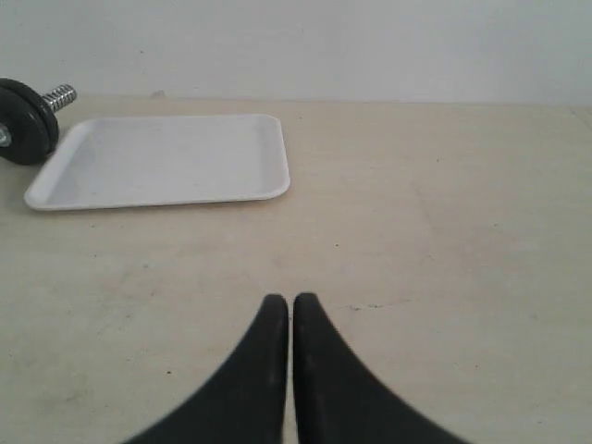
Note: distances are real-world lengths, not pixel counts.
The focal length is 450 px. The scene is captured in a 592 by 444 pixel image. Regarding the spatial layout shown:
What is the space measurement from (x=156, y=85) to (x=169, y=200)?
29.1 cm

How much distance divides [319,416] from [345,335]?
0.885 feet

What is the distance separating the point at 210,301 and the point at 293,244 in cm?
9.4

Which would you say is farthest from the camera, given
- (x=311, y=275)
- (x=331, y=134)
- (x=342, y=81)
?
(x=342, y=81)

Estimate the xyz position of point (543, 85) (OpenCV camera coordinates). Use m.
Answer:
(0.354, -0.163, 0.656)

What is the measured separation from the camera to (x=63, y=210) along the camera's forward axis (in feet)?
1.47

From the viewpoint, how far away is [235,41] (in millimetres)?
633

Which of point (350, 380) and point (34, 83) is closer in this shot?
point (350, 380)

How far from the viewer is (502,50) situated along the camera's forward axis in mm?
626

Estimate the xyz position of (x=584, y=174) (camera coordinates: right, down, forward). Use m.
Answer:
(0.322, -0.028, 0.512)

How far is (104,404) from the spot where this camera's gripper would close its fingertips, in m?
0.22

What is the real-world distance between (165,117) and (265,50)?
0.17m

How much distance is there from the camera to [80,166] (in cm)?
51.5

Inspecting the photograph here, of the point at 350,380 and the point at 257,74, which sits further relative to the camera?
the point at 257,74

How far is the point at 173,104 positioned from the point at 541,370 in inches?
21.93

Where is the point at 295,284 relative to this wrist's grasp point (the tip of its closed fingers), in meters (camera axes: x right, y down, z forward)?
(0.001, 0.036, 0.247)

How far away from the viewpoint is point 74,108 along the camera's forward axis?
65.2cm

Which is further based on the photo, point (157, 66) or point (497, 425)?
point (157, 66)

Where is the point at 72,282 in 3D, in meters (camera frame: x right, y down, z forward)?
(-0.177, 0.066, 0.366)

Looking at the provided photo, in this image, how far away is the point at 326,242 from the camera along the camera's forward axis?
1.345 feet

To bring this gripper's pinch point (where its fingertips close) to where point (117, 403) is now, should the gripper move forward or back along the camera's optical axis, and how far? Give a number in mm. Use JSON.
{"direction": "forward", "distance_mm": 162}

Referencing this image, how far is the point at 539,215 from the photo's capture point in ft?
1.47

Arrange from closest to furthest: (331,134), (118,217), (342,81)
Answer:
(118,217), (331,134), (342,81)

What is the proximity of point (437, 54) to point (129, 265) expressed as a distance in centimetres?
49.1

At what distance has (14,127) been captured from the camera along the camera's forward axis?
47.8cm

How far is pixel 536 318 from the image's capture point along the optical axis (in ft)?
1.12

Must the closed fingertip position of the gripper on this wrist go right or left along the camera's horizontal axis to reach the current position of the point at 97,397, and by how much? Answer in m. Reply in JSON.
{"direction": "left", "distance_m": 0.122}
